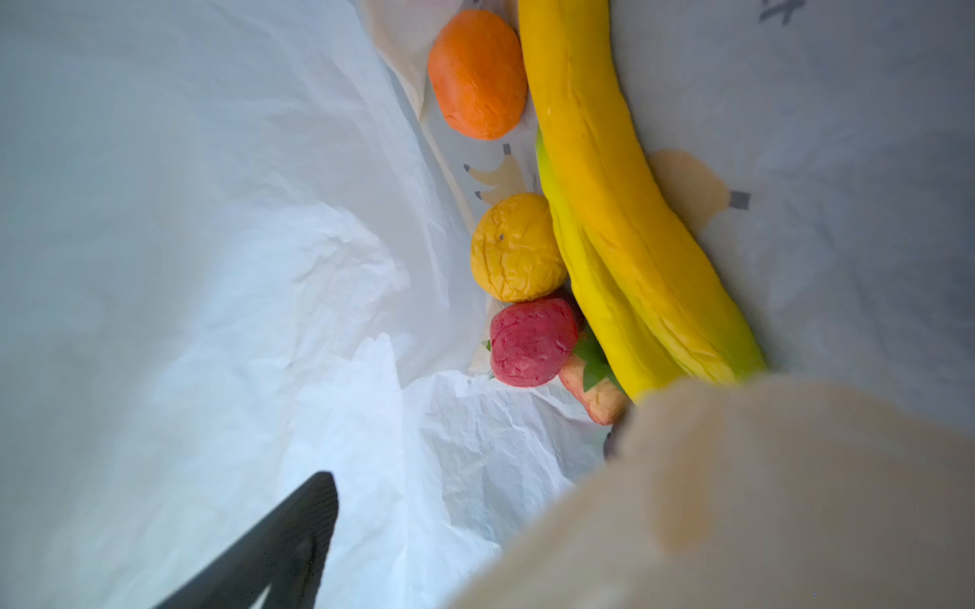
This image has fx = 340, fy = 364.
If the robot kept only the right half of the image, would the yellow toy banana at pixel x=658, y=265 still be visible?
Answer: yes
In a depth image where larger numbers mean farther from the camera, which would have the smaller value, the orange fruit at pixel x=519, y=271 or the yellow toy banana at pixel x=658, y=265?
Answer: the yellow toy banana
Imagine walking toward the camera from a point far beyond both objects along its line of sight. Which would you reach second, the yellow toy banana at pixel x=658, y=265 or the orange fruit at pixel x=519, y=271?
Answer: the yellow toy banana
